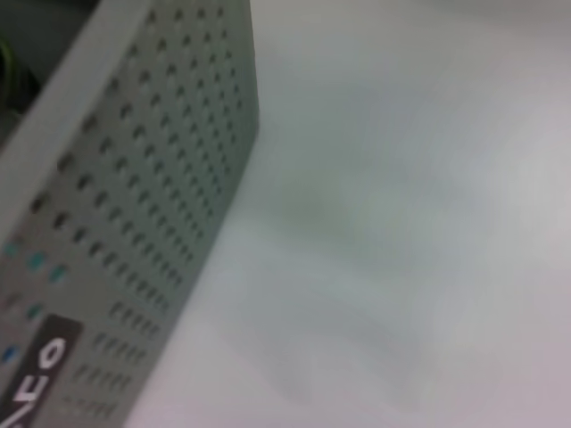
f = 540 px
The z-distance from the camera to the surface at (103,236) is 5.7 inches.
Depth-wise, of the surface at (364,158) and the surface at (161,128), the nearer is the surface at (161,128).
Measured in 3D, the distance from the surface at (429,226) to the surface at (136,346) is 5.6 inches.
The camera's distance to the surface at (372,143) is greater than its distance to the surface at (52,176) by 6.3 inches.
